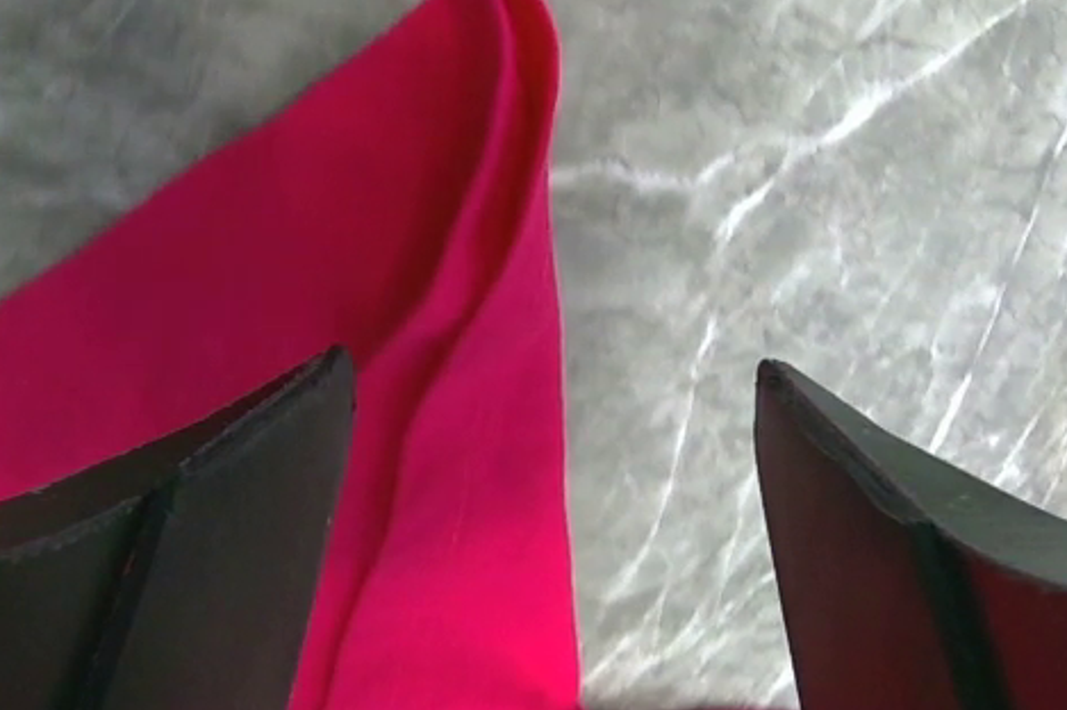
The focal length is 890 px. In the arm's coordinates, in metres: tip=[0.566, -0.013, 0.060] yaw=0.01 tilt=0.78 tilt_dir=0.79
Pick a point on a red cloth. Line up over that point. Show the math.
Red cloth: pixel (374, 224)
Going straight down, the gripper lands at: (459, 308)
Offset right in the picture ≈ -0.015 m
Offset up in the picture ≈ 0.020 m
Picture right, in the arm's axes = (cos(yaw), sin(yaw)) = (cos(0.01), sin(0.01)) = (1.000, 0.010)
Picture up, in the arm's axes = (-sin(yaw), cos(yaw)) = (-0.010, 1.000)
Move = offset right × picture right + offset up × picture up = -0.015 × (1.000, 0.010) + 0.020 × (-0.010, 1.000) = (-0.015, 0.020) m
New position = tip + move = (0.566, -0.013) + (-0.015, 0.020) = (0.551, 0.007) m
Distance to move = √((-0.015)² + 0.020²) = 0.025 m
Lined up already (within 0.02 m)? 0.025 ≥ 0.02, so no
